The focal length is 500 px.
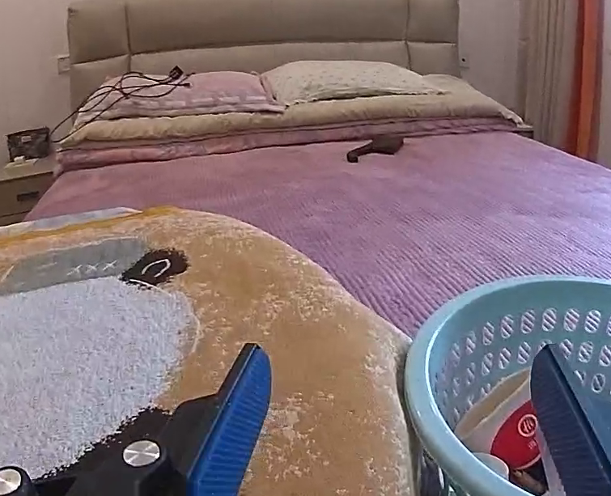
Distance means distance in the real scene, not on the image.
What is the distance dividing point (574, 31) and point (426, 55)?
2.428ft

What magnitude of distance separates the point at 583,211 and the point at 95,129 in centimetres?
145.1

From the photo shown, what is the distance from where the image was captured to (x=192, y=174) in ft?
4.444

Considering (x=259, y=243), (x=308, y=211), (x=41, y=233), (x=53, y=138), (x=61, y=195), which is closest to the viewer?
(x=259, y=243)

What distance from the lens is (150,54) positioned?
77.62 inches

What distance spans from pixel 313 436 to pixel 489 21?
8.824ft

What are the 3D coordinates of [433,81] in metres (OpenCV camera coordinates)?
(0.510, -0.690, 1.929)

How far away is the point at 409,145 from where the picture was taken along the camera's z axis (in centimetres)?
159.9

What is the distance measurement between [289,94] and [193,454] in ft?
5.703

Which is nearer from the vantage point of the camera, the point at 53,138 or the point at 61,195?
the point at 61,195

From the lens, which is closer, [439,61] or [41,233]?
[41,233]

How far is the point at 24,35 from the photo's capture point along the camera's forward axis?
6.451ft

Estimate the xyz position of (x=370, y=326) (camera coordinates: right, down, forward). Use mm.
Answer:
(40, 49, 309)

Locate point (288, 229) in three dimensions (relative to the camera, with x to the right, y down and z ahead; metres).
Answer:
(-0.033, -0.035, 0.955)

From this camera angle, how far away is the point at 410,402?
0.261 m

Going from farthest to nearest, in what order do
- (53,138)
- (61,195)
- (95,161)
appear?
(53,138) > (95,161) > (61,195)

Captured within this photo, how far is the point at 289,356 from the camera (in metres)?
0.278

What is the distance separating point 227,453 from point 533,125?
8.478 ft

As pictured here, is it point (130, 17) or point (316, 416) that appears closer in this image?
point (316, 416)

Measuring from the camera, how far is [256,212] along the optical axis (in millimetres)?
1059

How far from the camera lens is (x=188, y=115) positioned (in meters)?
1.594

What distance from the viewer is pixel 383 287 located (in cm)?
72.7

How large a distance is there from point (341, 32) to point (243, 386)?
2.263 meters
